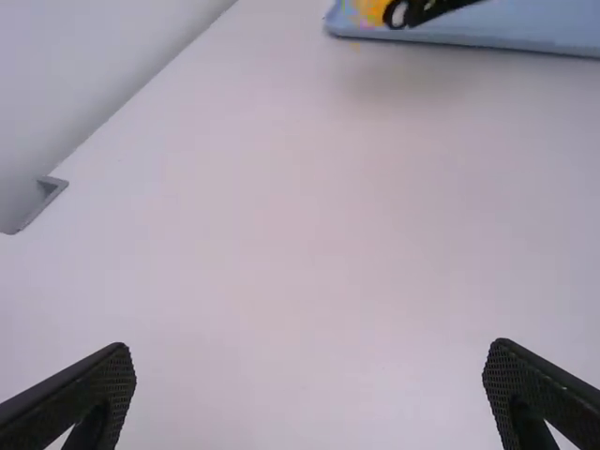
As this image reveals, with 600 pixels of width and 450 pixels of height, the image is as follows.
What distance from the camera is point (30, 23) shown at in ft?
1.086

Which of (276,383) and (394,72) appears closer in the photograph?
(276,383)

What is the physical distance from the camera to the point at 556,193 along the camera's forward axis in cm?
28.6

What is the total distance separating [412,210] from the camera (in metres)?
0.287

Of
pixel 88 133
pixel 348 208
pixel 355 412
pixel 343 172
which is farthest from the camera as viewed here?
pixel 88 133

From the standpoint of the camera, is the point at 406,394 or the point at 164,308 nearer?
the point at 406,394

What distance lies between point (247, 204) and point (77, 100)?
240 mm

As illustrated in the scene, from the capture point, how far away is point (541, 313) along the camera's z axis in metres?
0.227

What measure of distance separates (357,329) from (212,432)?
10.2 centimetres

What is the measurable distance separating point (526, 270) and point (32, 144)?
17.37 inches

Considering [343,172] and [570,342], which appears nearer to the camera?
[570,342]

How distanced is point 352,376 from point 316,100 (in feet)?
0.939

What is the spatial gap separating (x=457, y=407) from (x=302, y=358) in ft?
0.296

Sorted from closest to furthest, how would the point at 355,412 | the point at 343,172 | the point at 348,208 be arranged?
1. the point at 355,412
2. the point at 348,208
3. the point at 343,172

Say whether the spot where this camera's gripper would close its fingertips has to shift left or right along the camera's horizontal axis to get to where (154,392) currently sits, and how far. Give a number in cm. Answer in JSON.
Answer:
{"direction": "left", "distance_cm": 9.2}

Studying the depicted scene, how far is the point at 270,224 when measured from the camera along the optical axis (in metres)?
0.288

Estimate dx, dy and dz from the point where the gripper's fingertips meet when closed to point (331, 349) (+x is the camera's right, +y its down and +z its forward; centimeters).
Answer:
(1.4, 3.9, 12.9)

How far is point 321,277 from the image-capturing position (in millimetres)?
255

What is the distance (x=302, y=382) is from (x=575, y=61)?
451 millimetres

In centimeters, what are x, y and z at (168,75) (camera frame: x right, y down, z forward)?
(-17.3, -19.0, 45.0)

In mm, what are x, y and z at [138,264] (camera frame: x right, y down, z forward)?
(-128, 27, 274)

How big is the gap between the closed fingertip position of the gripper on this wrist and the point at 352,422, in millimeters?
127

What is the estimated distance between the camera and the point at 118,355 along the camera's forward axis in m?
0.088

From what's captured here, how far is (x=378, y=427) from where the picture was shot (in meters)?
0.195

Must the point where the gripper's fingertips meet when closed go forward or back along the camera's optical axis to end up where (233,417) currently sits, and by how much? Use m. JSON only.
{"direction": "forward", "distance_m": 0.108}

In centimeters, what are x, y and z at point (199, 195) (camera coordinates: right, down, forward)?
(-9.4, -2.8, 31.5)

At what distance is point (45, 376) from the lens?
0.226 metres
